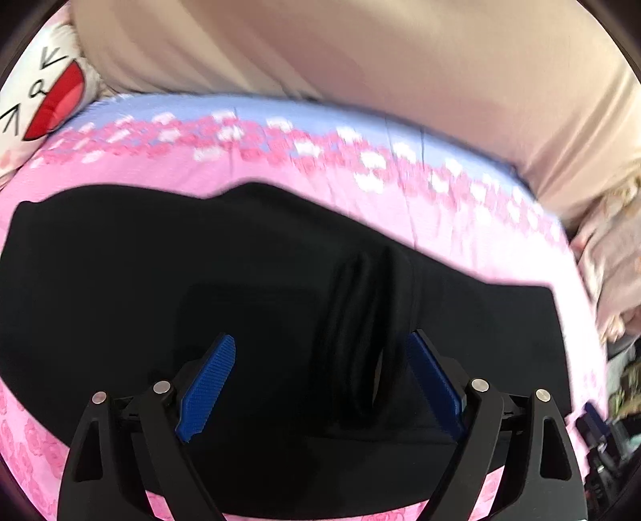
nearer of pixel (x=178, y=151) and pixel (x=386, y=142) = pixel (x=178, y=151)
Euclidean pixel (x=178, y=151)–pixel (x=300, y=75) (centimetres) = 21.6
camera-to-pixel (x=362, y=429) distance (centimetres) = 12.5
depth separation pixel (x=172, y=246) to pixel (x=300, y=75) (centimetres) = 14.0
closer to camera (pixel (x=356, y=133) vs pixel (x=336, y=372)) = pixel (x=336, y=372)
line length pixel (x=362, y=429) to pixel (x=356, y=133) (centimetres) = 37.5
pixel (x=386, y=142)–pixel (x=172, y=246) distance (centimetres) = 34.1
